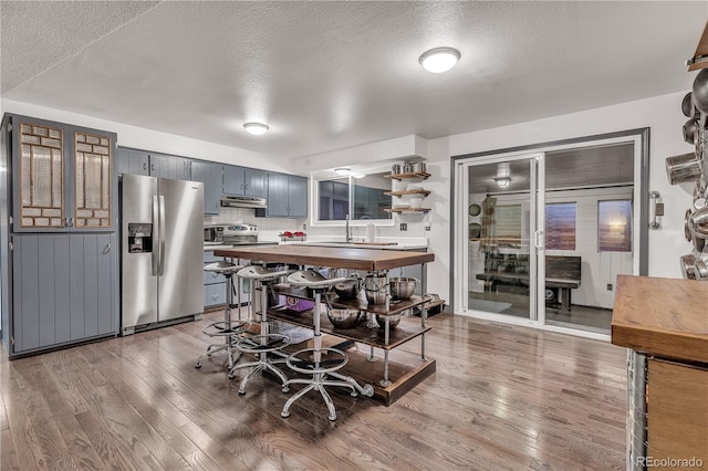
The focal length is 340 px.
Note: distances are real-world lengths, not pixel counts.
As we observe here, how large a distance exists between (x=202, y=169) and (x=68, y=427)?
3505 millimetres

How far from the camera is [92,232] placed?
11.1ft

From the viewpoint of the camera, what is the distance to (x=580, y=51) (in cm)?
240

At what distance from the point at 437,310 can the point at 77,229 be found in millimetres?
4150

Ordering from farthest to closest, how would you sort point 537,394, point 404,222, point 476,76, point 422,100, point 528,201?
point 404,222 → point 528,201 → point 422,100 → point 476,76 → point 537,394

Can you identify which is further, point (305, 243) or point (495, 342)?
point (305, 243)

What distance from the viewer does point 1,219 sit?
3.19 m

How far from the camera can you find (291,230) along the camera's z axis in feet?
20.8

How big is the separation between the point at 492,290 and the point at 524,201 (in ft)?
4.29

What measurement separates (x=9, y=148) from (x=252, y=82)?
223 centimetres

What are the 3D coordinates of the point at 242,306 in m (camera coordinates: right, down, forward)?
(-1.66, 1.06, 5.03)

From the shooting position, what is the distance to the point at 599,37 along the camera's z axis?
223cm

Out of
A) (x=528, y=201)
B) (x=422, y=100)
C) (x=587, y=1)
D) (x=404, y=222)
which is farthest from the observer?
(x=404, y=222)

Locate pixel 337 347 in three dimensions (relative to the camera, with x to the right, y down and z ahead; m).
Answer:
(-0.14, 1.01, 3.05)

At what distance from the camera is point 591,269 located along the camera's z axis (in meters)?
5.32

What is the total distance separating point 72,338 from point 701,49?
4.70 meters

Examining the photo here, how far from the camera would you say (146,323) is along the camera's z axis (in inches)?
149

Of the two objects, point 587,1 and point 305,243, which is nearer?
point 587,1

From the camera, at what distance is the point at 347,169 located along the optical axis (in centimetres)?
552

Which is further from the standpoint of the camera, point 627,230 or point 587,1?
point 627,230

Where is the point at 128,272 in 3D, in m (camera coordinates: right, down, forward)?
(-2.45, 0.40, 3.68)

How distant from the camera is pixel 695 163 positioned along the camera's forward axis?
102 inches

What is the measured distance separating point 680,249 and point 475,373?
2.28 metres
